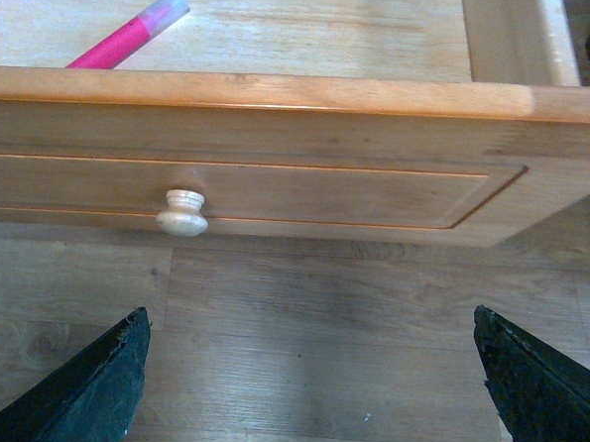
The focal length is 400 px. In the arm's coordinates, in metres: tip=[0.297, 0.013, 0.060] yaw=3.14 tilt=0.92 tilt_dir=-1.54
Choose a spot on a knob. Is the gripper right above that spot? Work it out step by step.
Knob: at (182, 211)
Where the gripper would land: (293, 377)
Offset right in the picture ≈ -0.054 m
Offset up in the picture ≈ 0.062 m
Picture right, in the arm's axes = (cos(yaw), sin(yaw)) = (cos(3.14), sin(3.14)) = (-1.000, 0.002)
Picture up, in the arm's axes = (-sin(yaw), cos(yaw)) = (-0.002, -1.000)
Move = offset right × picture right + offset up × picture up = -0.054 × (-1.000, 0.002) + 0.062 × (-0.002, -1.000) = (0.054, -0.062) m
Target = tip + move = (0.297, 0.013) + (0.054, -0.062) = (0.351, -0.049) m
Distance to move = √(0.054² + (-0.062)²) = 0.082 m
Lined up (within 0.02 m)? 0.082 ≥ 0.02, so no
